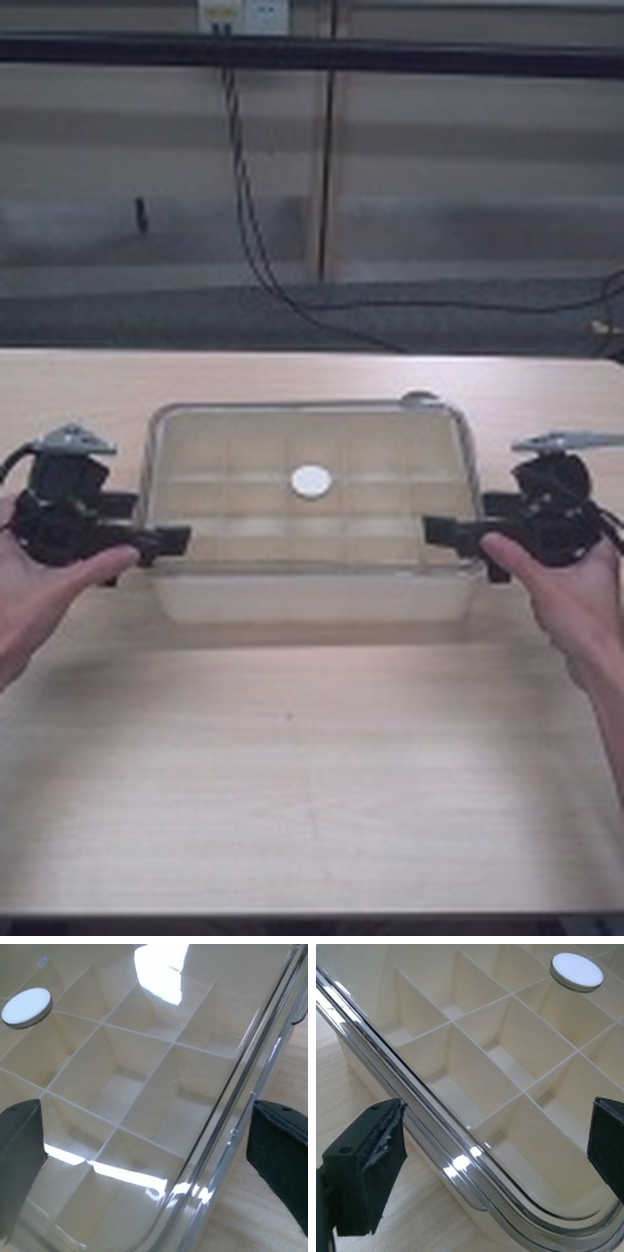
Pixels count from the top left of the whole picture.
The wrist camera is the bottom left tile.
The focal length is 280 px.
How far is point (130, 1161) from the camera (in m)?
0.178
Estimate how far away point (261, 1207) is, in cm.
15.3
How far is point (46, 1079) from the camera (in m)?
0.242
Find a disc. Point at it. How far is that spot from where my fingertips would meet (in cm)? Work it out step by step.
Where the fingertips would meet: at (142, 1113), depth ≈ 11.2 cm
Disc: at (26, 1006), depth ≈ 17.8 cm
Forward = object depth - fingertip depth = 17.8 - 11.2 = 6.6 cm
Right of the fingertips ≈ -6.9 cm
Down from the fingertips ≈ -6.5 cm
Straight-line distance = √(forward² + right² + down²) = √(6.6² + (-6.9)² + (-6.5)²) = 11.6 cm
